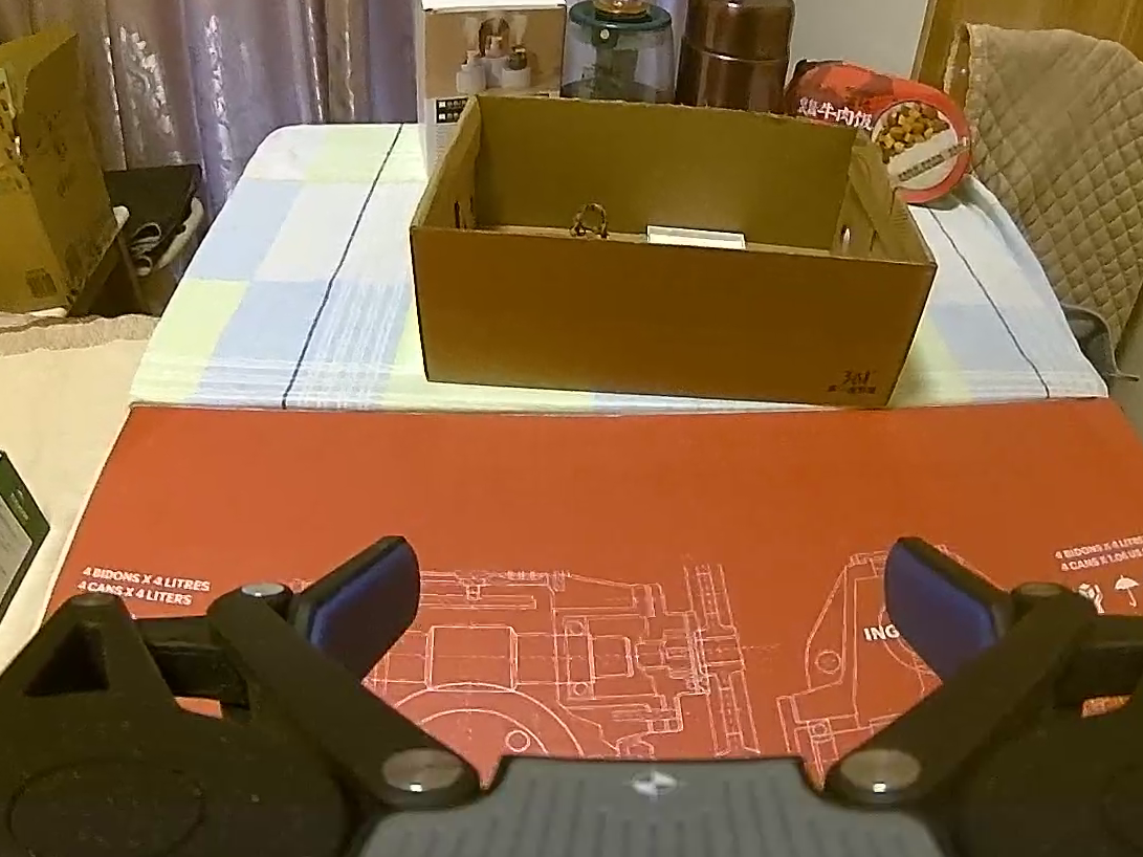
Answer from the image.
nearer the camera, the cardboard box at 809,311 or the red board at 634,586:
red board
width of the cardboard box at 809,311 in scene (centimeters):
33
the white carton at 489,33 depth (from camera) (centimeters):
66
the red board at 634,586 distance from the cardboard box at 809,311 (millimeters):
206
